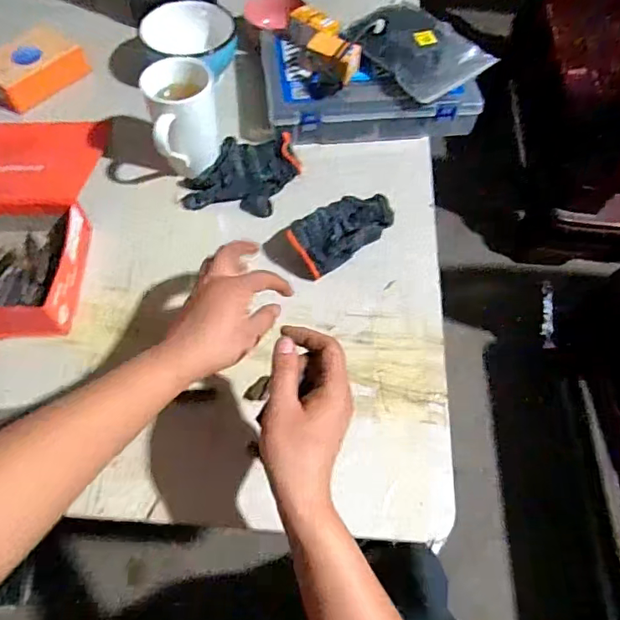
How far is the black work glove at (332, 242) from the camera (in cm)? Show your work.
Edge pixels: (298, 255), (388, 201)
Real size ≈ 12.7 cm
Apparent size = √((388 − 298)² + (255 − 201)²) = 105 px
Focal length ≈ 500 px
Depth = focal length × real size / apparent size = 500 × 12.7 / 105 = 60.5 cm
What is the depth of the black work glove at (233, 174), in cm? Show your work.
Edge pixels: (184, 179), (293, 179)
Real size ≈ 14.3 cm
Apparent size = 293 − 184 = 109 px
Depth = focal length × real size / apparent size = 500 × 14.3 / 109 = 65.6 cm
